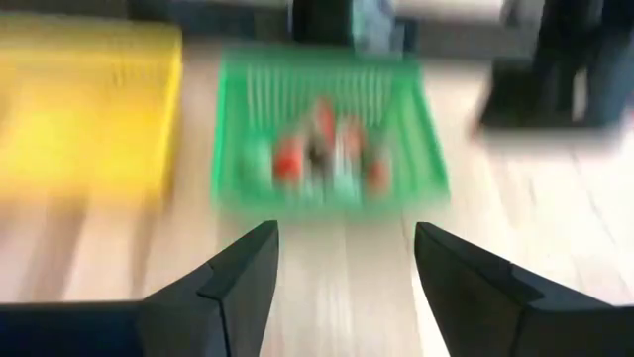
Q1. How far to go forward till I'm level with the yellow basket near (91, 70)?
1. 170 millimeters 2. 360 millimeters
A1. 1

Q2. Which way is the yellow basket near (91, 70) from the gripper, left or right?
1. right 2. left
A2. 2

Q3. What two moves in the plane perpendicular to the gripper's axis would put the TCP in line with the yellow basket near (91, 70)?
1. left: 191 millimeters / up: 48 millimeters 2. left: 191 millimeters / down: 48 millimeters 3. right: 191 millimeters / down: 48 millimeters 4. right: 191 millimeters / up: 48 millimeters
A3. 1

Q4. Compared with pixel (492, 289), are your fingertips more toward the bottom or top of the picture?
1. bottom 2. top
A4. 2

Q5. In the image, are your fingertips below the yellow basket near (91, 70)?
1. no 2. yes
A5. 2

